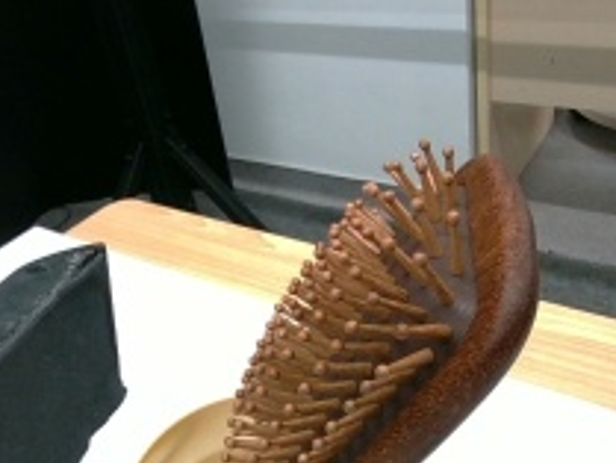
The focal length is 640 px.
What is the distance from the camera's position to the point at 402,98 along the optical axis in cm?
148.6

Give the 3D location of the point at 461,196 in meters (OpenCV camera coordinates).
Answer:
(0.039, -0.009, 0.160)

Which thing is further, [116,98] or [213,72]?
[213,72]

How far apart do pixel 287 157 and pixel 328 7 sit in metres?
0.449

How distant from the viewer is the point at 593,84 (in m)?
1.272

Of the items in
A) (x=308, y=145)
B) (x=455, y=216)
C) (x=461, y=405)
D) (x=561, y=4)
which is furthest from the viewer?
(x=308, y=145)

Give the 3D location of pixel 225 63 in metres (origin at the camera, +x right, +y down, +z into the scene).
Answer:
(-0.219, -0.450, 1.722)

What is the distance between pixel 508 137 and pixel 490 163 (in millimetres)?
1490

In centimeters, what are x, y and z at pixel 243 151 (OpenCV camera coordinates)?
(-18.5, -23.0, 186.4)

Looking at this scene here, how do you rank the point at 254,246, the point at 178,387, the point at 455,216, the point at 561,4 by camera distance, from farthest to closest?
the point at 561,4 > the point at 254,246 > the point at 178,387 > the point at 455,216

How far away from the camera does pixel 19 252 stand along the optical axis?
22.76 inches

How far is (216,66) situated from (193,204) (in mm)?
407

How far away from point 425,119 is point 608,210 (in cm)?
51.2

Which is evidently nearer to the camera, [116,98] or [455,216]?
[455,216]

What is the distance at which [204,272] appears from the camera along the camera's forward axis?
524 mm

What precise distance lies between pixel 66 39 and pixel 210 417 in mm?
1380

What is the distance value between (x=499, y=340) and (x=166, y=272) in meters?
0.418

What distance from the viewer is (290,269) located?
0.514 metres

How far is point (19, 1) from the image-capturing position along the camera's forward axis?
134.5cm

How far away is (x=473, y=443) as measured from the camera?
13.12 inches

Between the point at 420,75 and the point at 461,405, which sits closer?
the point at 461,405

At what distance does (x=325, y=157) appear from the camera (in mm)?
1703

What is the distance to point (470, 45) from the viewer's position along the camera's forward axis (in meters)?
1.340
